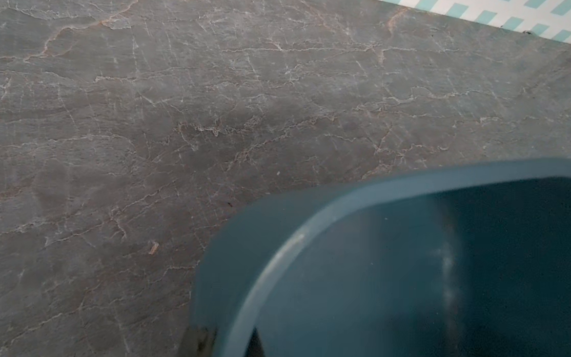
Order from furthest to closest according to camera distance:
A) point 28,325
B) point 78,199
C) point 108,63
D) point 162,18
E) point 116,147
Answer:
point 162,18 > point 108,63 > point 116,147 > point 78,199 > point 28,325

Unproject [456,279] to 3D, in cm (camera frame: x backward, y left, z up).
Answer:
(-20.0, -8.3, -4.7)

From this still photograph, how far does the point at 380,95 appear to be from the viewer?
0.41 meters

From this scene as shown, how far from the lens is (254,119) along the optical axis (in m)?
0.32

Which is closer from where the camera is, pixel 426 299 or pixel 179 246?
pixel 426 299

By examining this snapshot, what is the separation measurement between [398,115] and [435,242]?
24.3cm

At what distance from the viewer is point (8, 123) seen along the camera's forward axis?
21.6 cm

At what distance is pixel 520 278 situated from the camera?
180mm

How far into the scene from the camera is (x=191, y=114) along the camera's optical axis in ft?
0.95

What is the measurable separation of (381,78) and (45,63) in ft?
1.17

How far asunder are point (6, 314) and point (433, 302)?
0.769ft

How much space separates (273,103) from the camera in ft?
1.11

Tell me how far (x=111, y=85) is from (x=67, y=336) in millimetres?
183

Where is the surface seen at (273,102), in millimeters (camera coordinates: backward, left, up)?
(-340, 14, 71)

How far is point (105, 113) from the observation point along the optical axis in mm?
255

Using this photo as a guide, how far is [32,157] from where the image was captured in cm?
21.5

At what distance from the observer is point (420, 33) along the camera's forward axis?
51.3 cm

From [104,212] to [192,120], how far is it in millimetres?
106

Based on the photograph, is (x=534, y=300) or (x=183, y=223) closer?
(x=534, y=300)

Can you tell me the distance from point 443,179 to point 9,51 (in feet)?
1.04

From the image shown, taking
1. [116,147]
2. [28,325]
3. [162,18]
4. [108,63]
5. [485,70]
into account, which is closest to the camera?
[28,325]

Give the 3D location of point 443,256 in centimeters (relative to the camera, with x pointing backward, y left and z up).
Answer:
(-19.6, -7.6, -3.6)

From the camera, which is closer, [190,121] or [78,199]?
[78,199]
